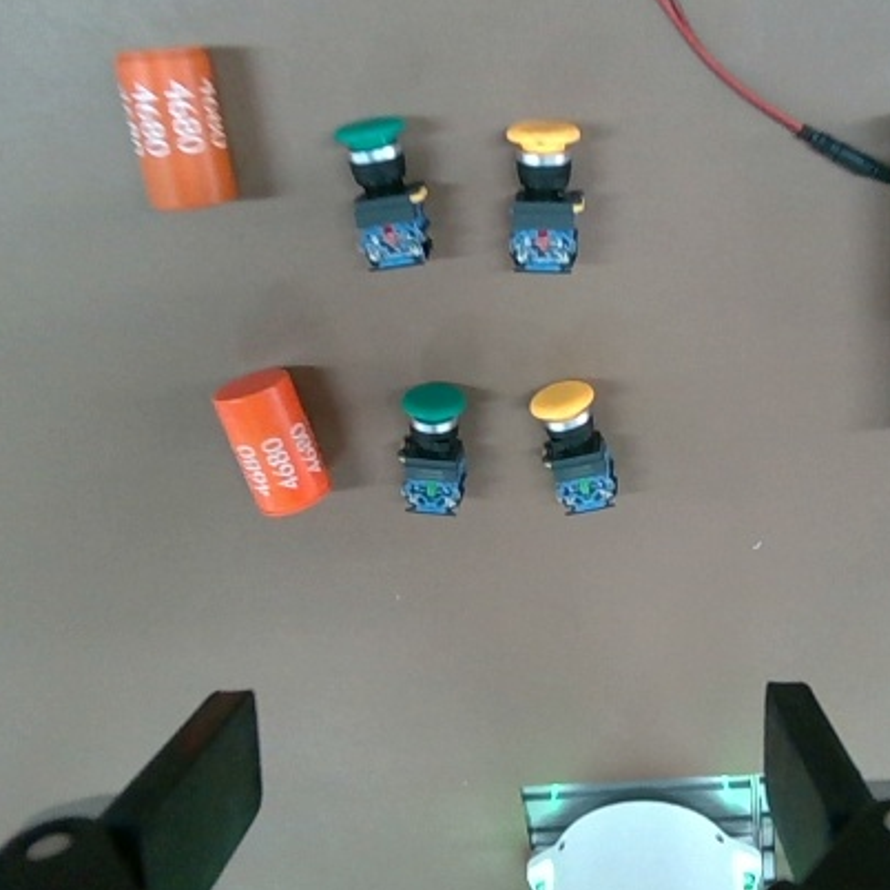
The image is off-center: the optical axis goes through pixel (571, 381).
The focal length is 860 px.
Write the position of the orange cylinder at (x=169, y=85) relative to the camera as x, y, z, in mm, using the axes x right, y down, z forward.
(-203, -150, 430)
